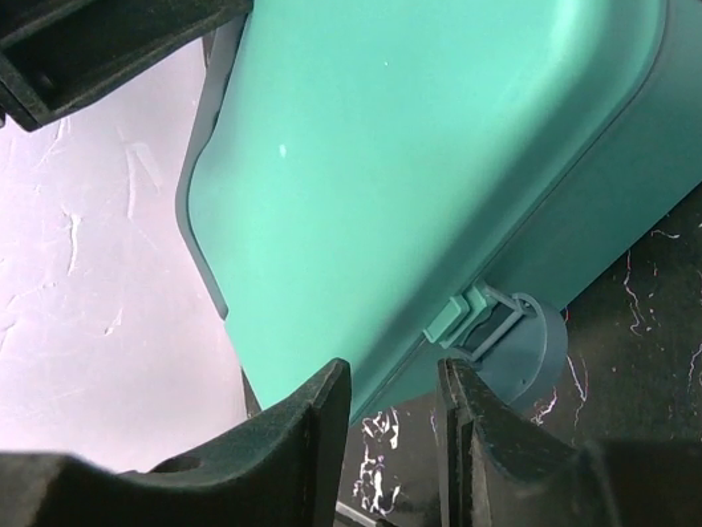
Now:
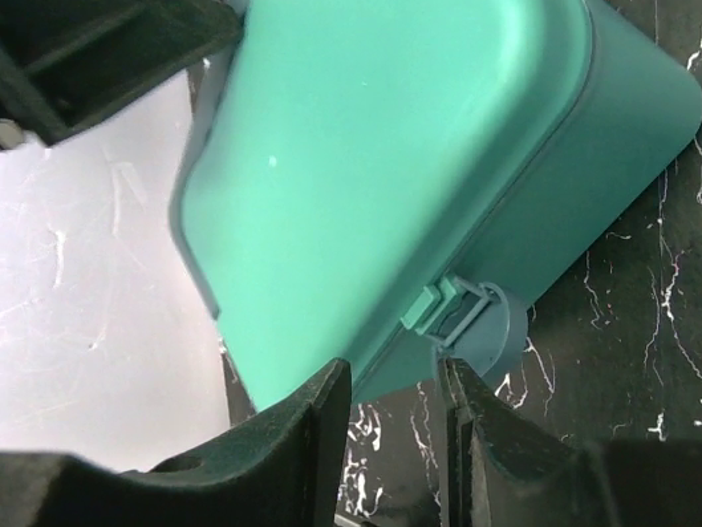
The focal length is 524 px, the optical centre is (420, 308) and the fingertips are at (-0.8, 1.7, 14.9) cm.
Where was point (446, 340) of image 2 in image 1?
[473, 354]
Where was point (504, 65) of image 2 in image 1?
[559, 40]
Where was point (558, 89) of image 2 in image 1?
[621, 70]
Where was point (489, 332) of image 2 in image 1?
[522, 348]
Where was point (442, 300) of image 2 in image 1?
[471, 312]
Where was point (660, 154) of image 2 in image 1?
out of view
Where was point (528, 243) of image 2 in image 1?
[567, 246]
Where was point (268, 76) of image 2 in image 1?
[279, 54]
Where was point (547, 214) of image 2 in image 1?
[591, 214]
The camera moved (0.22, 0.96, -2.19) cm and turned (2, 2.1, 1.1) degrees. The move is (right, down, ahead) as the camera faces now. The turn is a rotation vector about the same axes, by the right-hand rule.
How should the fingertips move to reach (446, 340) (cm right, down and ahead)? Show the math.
Same point in image 1: (473, 354)
Lens distortion: small
Corrected for the turn = (473, 354) rotated by (-2, -2.1, -1.1) degrees = (455, 371)
Parallax in y = 371 − 340 = 31 px
Pixels from centre = 371 − 308 = 63 px
Depth = (focal length × move down − pixels from centre × move ahead) / parallax = (524 × 0.96 − 63 × (-2.19)) / 31 = (503.04 − (-137.97)) / 31 = 641.01 / 31 = 20.7 cm
Right of the camera = (x − centre x) × depth / focal length = (446 − 420) × 20.7 / 524 = 1.0 cm
Down from the camera = (y − centre y) × depth / focal length = (340 − 308) × 20.7 / 524 = 1.3 cm
Offset = (right, down, depth) − fingertips = (1.0, 1.3, 20.7) − (-0.8, 1.7, 14.9) = (1.8, -0.4, 5.8) cm
Between the fingers? no
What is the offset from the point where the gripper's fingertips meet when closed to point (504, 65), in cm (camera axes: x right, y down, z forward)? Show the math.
Same point in image 1: (559, 40)
Lens distortion: small
Corrected for the turn = (559, 40) rotated by (-2, -2.1, -1.1) degrees = (532, 63)
Parallax in x = 532 − 504 = 28 px
Pixels from centre = 532 − 420 = 112 px
Depth = (focal length × move right − pixels from centre × move ahead) / parallax = (524 × 0.22 − 112 × (-2.19)) / 28 = (115.28 − (-245.28)) / 28 = 360.56 / 28 = 12.9 cm
Right of the camera = (x − centre x) × depth / focal length = (504 − 420) × 12.9 / 524 = 2.1 cm
Down from the camera = (y − centre y) × depth / focal length = (65 − 308) × 12.9 / 524 = -6.0 cm
Offset = (right, down, depth) − fingertips = (2.1, -6.0, 12.9) − (-0.8, 1.7, 14.9) = (2.9, -7.7, -2.0) cm
Between the fingers? no
